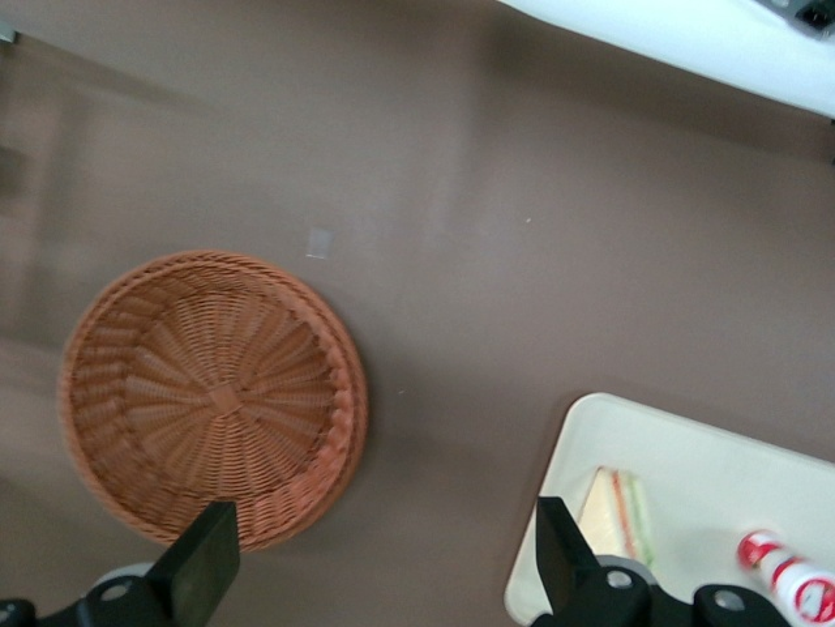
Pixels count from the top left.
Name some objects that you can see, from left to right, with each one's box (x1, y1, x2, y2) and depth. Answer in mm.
1. brown wicker basket: [61, 251, 368, 550], 520 mm
2. white tray: [505, 393, 835, 626], 543 mm
3. red and white bottle: [737, 530, 835, 627], 466 mm

